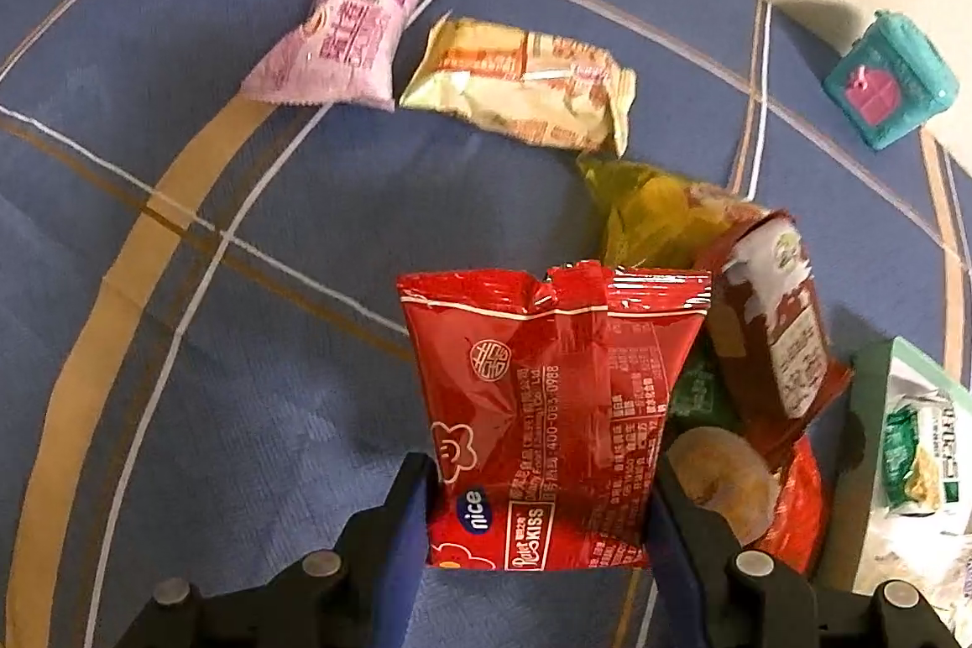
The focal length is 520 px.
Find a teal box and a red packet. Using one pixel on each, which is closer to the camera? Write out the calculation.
Teal box: at (895, 78), depth ≈ 26.1 cm
Red packet: at (545, 381), depth ≈ 10.1 cm
Compare the depths: 10.1 < 26.1
Closer: red packet
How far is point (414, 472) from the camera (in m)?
0.106
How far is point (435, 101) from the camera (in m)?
0.185
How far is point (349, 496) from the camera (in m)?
0.158
